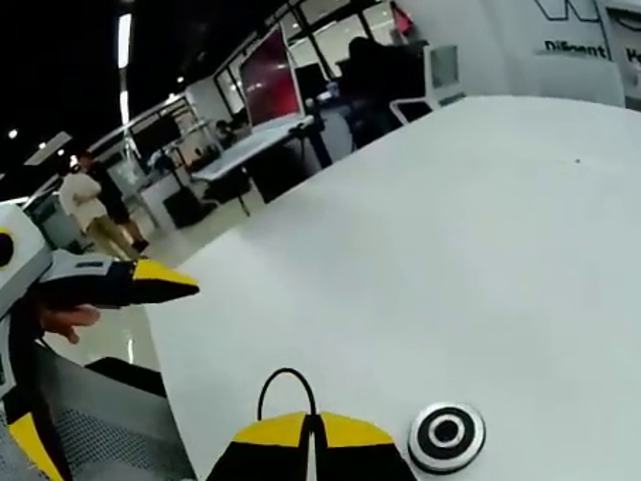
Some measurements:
The estimated depth of point (340, 99) from the camera is 195 centimeters.
Of point (233, 248) and point (452, 463), the shallower in depth is point (452, 463).
Measured from the camera, point (144, 288) is 18 centimeters away.
